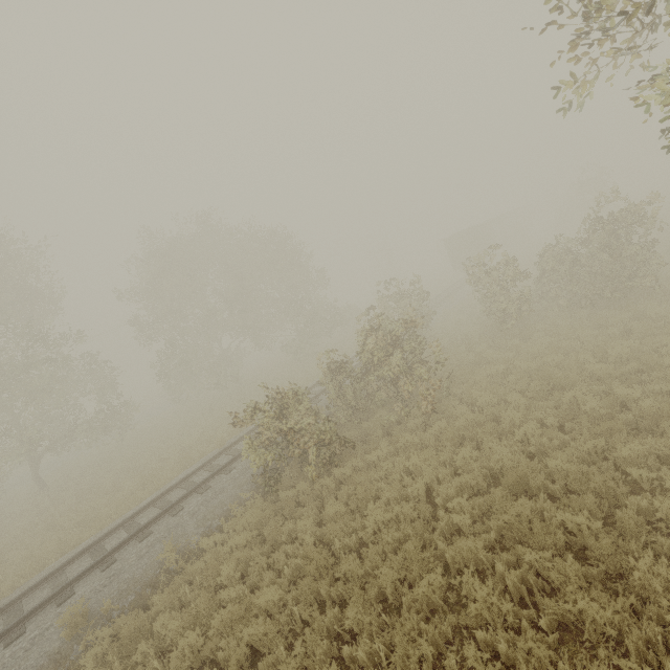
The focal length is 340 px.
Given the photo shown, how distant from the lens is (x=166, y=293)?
25812mm

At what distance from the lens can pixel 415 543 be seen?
618 cm

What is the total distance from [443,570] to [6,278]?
1123 inches

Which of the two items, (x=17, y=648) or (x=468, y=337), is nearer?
(x=17, y=648)

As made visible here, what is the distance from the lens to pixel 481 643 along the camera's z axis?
477 centimetres

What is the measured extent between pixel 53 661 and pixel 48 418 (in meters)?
22.7

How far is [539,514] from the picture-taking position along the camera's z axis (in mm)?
6203

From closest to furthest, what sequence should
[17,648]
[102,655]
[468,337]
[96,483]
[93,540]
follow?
[102,655]
[17,648]
[93,540]
[468,337]
[96,483]

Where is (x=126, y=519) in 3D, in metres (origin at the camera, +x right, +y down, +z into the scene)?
(-7.19, 6.36, 11.53)

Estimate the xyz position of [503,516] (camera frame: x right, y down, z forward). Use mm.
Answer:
(3123, 3376, 6227)

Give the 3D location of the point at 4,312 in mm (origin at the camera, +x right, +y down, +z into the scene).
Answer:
(-18702, -1274, 18969)

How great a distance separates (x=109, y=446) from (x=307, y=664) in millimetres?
28354

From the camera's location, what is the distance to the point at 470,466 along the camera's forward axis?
320 inches

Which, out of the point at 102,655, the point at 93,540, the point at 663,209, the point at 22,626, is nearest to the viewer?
the point at 102,655

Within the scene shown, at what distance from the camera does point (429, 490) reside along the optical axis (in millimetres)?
8406

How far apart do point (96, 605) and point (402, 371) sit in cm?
1014

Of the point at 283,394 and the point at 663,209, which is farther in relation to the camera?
the point at 663,209

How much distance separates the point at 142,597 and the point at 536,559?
910cm

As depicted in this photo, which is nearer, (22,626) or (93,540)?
(22,626)

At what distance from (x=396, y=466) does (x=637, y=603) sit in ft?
17.3

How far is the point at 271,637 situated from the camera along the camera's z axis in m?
5.51

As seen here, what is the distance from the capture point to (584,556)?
551 centimetres
